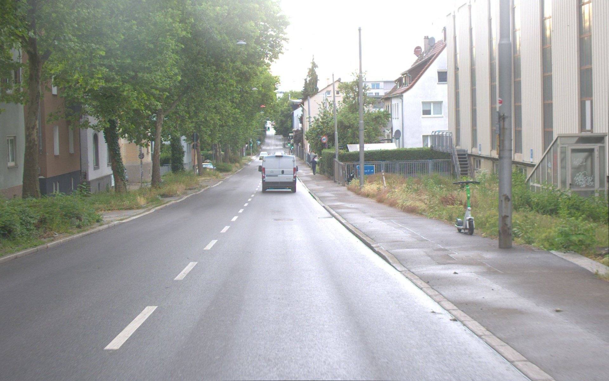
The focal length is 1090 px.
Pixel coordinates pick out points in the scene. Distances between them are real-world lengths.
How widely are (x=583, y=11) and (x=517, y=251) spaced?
83.4ft

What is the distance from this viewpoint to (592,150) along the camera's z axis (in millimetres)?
33225

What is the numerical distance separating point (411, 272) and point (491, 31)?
45.7 m

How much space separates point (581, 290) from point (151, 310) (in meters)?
5.27

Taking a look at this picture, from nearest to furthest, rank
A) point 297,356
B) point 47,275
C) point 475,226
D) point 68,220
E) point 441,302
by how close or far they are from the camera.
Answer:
point 297,356, point 441,302, point 47,275, point 475,226, point 68,220

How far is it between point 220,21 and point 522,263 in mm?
38965

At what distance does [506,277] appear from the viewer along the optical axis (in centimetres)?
1501

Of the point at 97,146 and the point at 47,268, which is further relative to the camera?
the point at 97,146

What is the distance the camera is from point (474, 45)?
66.1 m

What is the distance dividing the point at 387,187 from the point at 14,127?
17.1 meters

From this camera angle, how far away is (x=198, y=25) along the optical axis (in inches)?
1903

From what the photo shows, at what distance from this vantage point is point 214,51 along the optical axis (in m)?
58.5

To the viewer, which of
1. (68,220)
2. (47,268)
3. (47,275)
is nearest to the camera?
(47,275)

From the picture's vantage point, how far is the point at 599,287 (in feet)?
44.2

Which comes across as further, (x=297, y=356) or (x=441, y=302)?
(x=441, y=302)

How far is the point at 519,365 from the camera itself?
8.62 meters

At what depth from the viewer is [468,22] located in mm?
67954

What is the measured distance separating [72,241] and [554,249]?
35.1 feet

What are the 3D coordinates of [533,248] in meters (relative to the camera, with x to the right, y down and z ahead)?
(3.99, 1.06, 18.81)

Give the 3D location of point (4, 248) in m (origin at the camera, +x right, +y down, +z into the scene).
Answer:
(-5.41, 1.12, 19.76)

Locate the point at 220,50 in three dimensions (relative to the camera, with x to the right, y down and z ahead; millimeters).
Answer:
(-4621, -7702, 61663)

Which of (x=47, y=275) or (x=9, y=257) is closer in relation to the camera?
(x=47, y=275)

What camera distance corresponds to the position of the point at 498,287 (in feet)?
45.4
